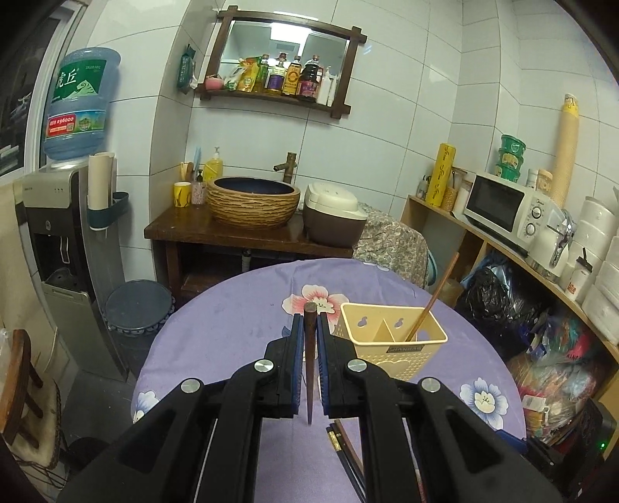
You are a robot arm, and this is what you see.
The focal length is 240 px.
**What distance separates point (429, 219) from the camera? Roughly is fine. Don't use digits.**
one hundred thirty-eight centimetres

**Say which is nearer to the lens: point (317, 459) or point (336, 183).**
point (317, 459)

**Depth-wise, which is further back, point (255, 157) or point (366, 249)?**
point (255, 157)

